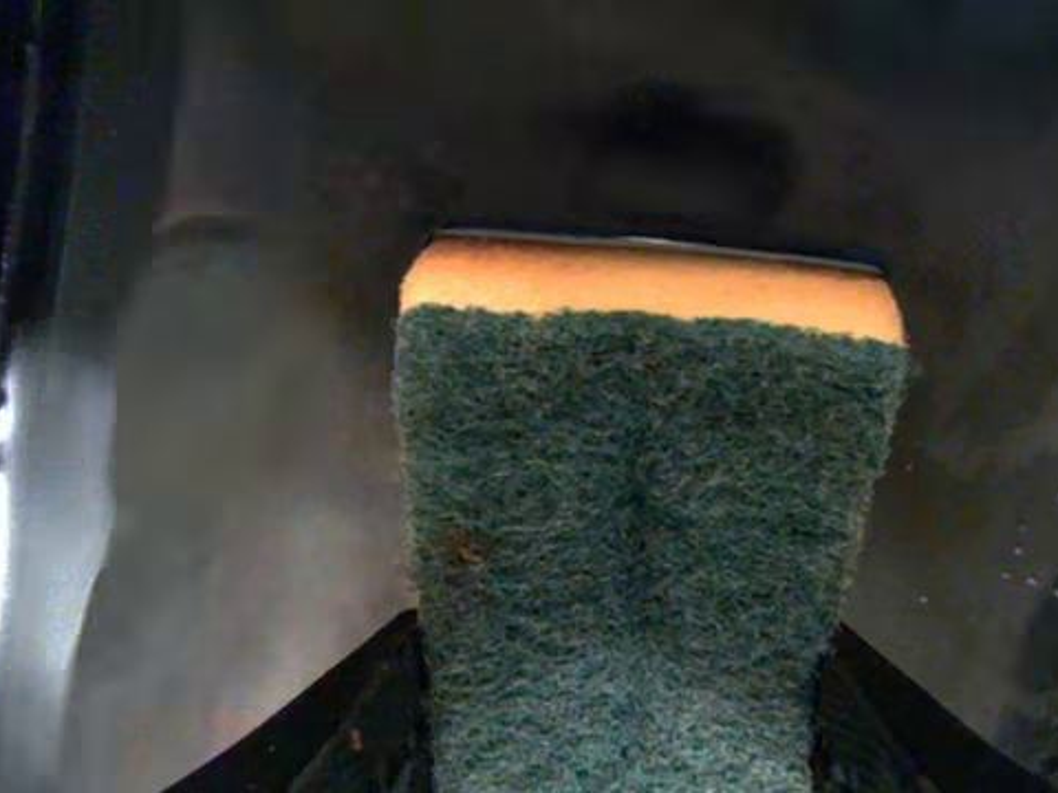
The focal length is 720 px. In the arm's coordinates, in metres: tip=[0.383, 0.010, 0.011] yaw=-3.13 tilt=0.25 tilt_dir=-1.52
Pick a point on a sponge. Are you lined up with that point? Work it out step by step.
Sponge: pixel (644, 485)
Where the gripper would land: (609, 651)
Error right in the image ≈ 0.003 m
Error up in the image ≈ 0.028 m
Image right, in the arm's axes = (cos(yaw), sin(yaw)) = (cos(-3.13), sin(-3.13)) = (-1.000, -0.012)
Image up, in the arm's axes = (-sin(yaw), cos(yaw)) = (0.012, -1.000)
Move = error right · image right + error up · image up = 0.003 · (-1.000, -0.012) + 0.028 · (0.012, -1.000) = (-0.003, -0.028) m
New position = tip + move = (0.383, 0.010) + (-0.003, -0.028) = (0.380, -0.018) m
Length of the move = √((-0.003)² + (-0.028)²) = 0.028 m
Lined up (within 0.02 m)? 0.028 ≥ 0.02, so no
